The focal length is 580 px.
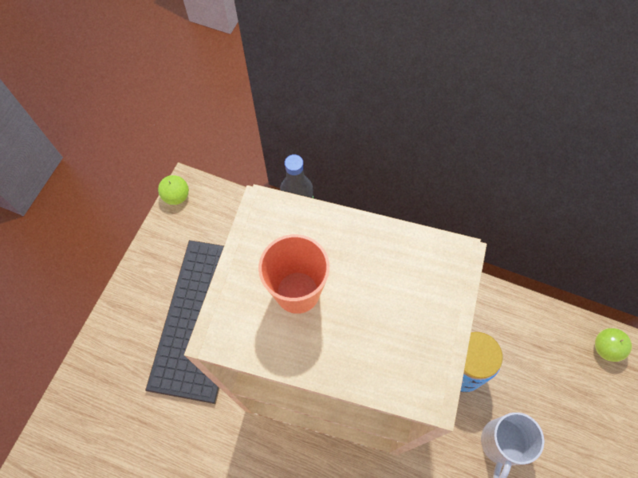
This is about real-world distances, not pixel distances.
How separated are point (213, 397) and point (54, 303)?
1.051 m

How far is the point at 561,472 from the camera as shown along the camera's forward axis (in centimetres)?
99.0

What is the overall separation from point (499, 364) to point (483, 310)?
186mm

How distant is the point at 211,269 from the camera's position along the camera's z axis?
1125 millimetres

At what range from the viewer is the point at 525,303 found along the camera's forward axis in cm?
110.9

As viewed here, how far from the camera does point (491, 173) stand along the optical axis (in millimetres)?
1439

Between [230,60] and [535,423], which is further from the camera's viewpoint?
[230,60]

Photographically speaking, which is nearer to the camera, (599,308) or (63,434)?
(63,434)

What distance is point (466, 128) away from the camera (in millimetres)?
1325

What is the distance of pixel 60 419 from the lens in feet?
3.389

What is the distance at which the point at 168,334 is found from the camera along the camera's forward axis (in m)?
1.075

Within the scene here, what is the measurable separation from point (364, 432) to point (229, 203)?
528 millimetres

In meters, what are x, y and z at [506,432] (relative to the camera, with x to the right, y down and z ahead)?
(0.329, 0.341, 1.012)

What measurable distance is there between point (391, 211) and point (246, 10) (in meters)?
0.803

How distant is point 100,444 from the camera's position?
1.015 m

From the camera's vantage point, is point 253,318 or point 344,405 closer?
point 253,318

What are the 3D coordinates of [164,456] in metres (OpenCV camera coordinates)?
(-0.270, 0.380, 1.007)

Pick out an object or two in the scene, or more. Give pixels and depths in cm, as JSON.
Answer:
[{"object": "mug", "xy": [512, 441], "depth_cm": 100.6}, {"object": "cup", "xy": [294, 272], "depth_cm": 61.7}]
